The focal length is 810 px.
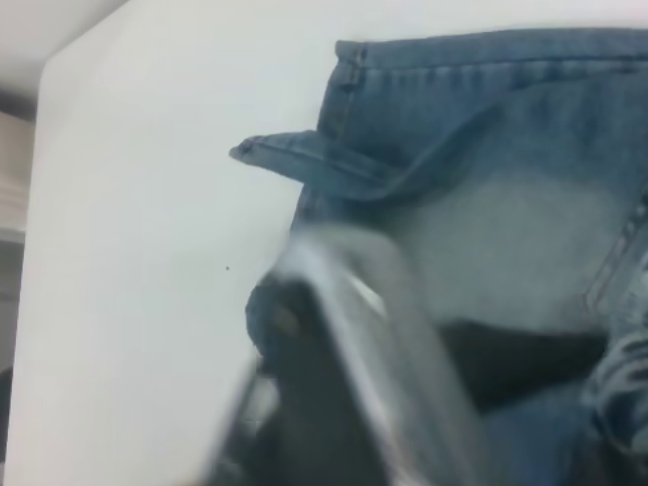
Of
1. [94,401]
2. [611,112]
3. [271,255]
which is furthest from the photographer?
[94,401]

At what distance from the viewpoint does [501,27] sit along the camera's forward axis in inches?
15.48

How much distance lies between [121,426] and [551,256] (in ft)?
1.53

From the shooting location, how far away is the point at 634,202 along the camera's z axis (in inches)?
11.67

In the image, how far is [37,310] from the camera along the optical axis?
861 mm

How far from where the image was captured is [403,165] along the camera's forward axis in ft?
1.26

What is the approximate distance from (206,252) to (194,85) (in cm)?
14.0

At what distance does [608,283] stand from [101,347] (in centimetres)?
52.7

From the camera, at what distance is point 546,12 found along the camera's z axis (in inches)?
14.64

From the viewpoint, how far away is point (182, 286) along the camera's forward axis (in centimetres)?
61.8

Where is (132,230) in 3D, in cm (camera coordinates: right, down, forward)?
(-16.6, -1.1, 70.3)

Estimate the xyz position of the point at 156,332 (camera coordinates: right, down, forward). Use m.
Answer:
(-0.134, 0.072, 0.643)

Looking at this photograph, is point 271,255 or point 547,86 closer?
point 547,86

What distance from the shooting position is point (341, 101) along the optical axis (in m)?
0.43

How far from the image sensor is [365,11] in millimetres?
479

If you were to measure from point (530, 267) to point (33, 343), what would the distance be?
678mm

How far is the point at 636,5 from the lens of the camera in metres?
0.34

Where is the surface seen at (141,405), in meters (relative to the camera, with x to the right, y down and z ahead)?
(-0.146, 0.131, 0.646)

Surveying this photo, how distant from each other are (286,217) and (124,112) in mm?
294

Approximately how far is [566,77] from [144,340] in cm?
43.9

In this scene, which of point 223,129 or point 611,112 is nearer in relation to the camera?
point 611,112

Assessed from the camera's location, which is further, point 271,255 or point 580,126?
point 271,255

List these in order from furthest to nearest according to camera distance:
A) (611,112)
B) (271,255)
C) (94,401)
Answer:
1. (94,401)
2. (271,255)
3. (611,112)
